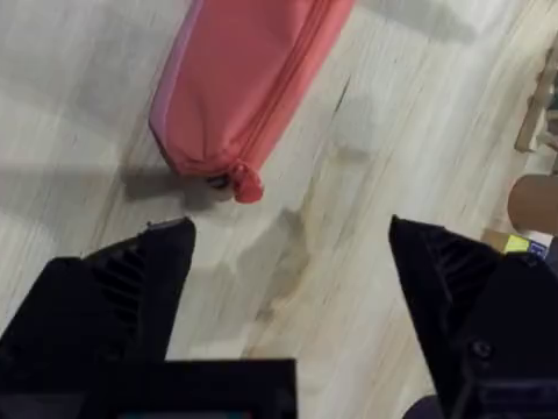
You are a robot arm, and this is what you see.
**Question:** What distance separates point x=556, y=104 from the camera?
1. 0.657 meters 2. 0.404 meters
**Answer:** 2. 0.404 meters

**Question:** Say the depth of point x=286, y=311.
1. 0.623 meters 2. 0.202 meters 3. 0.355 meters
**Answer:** 3. 0.355 meters

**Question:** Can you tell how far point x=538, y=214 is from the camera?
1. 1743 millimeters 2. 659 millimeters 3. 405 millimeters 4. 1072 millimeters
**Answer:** 3. 405 millimeters

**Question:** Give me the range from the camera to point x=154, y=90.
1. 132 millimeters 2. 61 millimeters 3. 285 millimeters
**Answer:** 3. 285 millimeters

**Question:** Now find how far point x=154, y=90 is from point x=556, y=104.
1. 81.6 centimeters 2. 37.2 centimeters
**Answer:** 2. 37.2 centimeters

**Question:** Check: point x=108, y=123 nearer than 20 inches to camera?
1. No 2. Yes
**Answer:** 2. Yes

